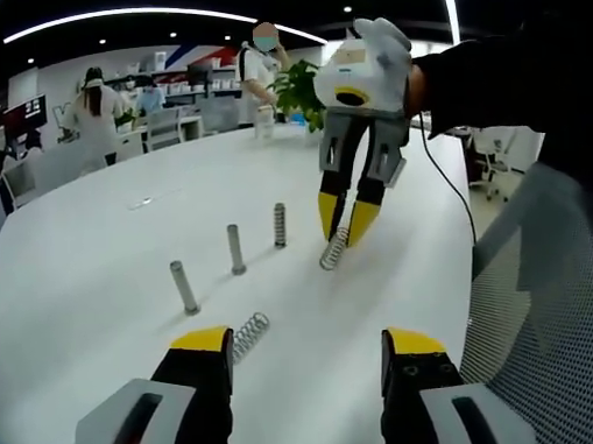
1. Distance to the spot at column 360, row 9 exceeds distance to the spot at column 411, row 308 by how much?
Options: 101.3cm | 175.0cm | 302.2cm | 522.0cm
302.2cm
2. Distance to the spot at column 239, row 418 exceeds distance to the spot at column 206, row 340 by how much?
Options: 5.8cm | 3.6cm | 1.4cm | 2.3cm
3.6cm
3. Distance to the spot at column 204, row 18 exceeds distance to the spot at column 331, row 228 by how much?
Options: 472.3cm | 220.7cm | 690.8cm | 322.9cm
322.9cm
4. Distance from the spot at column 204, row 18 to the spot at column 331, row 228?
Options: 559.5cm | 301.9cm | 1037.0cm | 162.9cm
559.5cm
